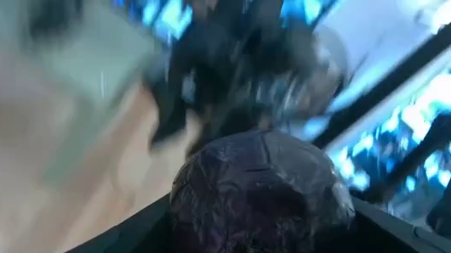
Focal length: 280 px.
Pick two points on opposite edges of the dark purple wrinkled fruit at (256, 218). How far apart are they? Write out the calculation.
Physical span ≈ 5.3 cm
Opposite edges: (172, 218), (352, 218)
Span in the image = 352 - 172 = 180 px
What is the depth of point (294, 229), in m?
0.074
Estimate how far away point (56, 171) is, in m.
0.316
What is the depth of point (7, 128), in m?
0.308
